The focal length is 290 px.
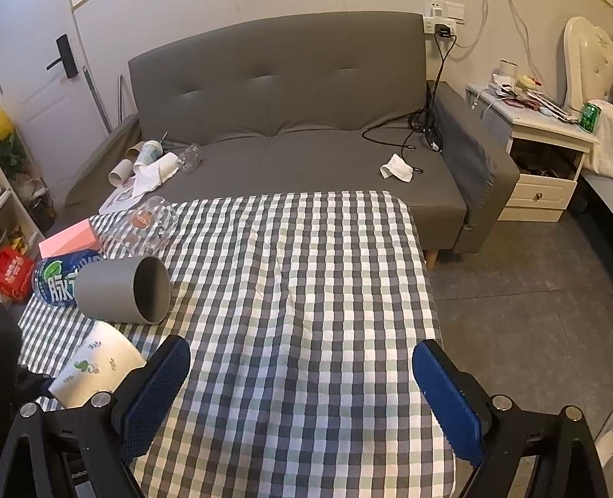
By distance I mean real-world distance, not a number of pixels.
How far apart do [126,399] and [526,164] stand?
133.9cm

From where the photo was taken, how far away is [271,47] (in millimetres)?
852

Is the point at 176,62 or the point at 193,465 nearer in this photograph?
the point at 193,465

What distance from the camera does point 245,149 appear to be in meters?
0.98

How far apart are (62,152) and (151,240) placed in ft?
5.63

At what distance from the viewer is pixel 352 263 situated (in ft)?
1.03

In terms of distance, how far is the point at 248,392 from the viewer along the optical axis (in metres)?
0.23

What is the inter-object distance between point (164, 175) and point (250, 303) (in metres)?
0.81

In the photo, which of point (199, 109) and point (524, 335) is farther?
point (199, 109)

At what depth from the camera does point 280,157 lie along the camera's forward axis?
904 millimetres

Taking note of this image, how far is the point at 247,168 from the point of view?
0.89m

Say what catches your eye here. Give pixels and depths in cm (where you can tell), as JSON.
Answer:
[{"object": "clear glass", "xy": [146, 223]}, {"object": "grey sofa", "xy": [303, 104], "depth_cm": 97.3}, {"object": "pink box", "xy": [68, 237], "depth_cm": 33.6}, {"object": "checked table", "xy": [303, 295], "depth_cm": 29.1}]

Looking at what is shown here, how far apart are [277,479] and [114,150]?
1.22 metres

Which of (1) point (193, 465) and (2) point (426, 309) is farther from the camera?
(2) point (426, 309)

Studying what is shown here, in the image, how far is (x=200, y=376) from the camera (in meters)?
0.24

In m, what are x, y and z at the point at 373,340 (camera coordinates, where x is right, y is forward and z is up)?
(0.060, 0.248, -0.081)

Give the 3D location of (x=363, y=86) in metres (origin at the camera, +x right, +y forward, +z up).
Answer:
(0.204, 0.912, 0.577)

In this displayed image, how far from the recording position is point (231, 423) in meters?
0.21
